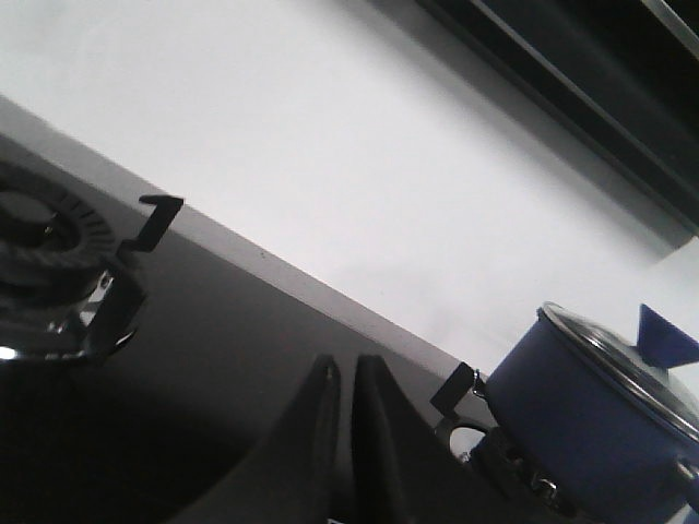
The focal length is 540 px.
the lid knob at (663,346) distance (gripper tips): 14.2 inches
